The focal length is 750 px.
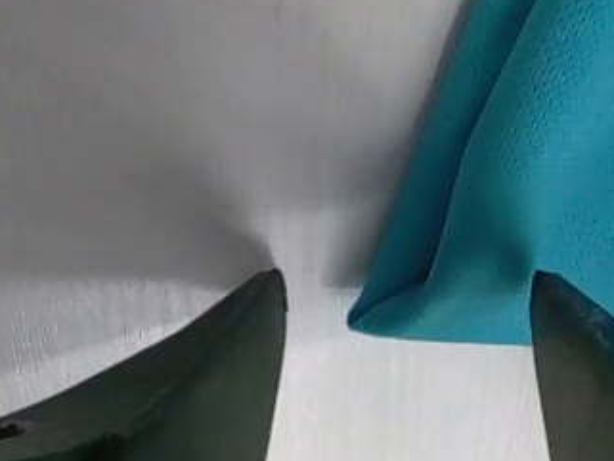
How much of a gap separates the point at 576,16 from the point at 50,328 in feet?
0.363

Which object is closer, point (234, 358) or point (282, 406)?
point (234, 358)

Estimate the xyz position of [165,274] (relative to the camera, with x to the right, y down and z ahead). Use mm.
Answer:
(-26, 8, 148)

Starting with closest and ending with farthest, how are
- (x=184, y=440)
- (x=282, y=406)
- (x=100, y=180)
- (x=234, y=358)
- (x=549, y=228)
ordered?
1. (x=184, y=440)
2. (x=234, y=358)
3. (x=100, y=180)
4. (x=549, y=228)
5. (x=282, y=406)

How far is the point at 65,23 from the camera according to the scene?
0.117m

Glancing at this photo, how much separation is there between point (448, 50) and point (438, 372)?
0.290 feet

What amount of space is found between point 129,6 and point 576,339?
84 millimetres

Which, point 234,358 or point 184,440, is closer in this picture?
point 184,440

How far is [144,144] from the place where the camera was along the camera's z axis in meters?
0.132

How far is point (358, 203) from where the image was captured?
0.154 metres

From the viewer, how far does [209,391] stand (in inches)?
3.94

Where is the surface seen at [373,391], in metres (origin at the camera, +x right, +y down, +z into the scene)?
(0.017, 0.040, 0.188)

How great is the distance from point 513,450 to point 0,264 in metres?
0.158

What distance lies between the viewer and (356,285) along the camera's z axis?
0.520 ft

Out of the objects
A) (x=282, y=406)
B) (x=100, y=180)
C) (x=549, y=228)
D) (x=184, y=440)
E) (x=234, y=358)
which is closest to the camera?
(x=184, y=440)

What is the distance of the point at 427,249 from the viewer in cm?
15.7

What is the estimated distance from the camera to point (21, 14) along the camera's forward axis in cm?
11.4

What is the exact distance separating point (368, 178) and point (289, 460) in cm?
7.9

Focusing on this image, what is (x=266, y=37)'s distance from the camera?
0.128 metres

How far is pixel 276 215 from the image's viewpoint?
0.149m

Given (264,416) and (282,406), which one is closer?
(264,416)

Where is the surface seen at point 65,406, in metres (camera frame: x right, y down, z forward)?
(-0.026, 0.019, 0.088)

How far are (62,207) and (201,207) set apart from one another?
0.077 ft
